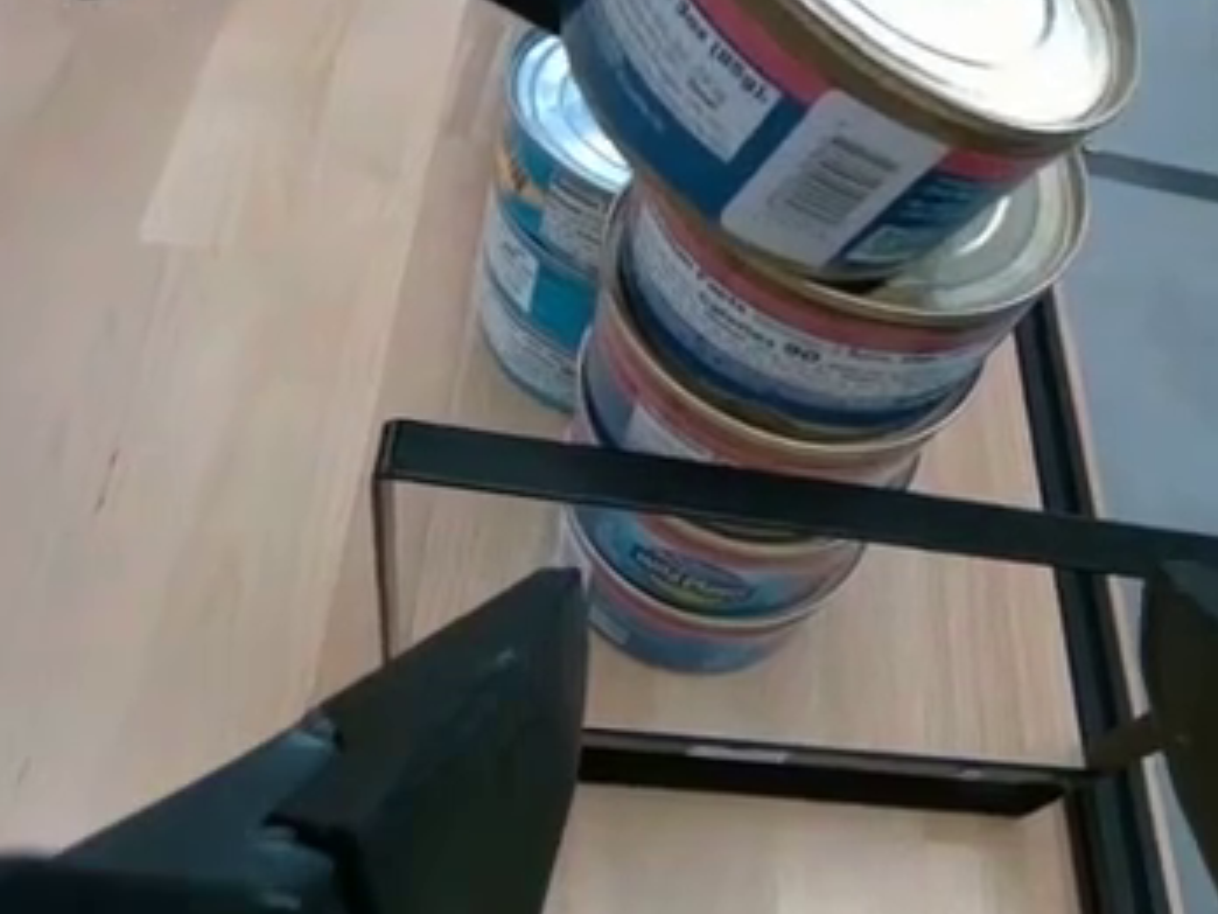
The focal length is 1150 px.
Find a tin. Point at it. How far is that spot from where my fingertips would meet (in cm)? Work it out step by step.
Where the fingertips would meet: pixel (858, 628), depth ≈ 10.9 cm
Tin: pixel (855, 33), depth ≈ 15.4 cm
Ahead = object depth - fingertip depth = 15.4 - 10.9 = 4.5 cm
Right of the fingertips ≈ 0.4 cm
Down from the fingertips ≈ -7.2 cm
Total distance = sqrt(ahead^2 + right^2 + down^2) = sqrt(4.5^2 + 0.4^2 + (-7.2)^2) = 8.5 cm
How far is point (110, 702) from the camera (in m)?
0.32
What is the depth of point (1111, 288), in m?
1.84
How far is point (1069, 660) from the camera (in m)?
0.35
